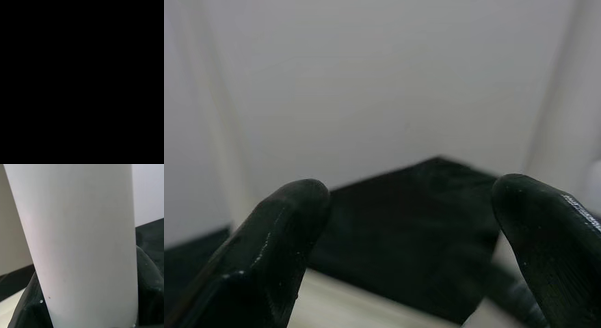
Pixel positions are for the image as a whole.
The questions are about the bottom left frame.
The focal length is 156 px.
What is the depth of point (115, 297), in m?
0.06
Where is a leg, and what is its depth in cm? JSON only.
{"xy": [74, 238], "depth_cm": 5.6}
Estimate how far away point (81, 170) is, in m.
0.05
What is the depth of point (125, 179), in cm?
5.6
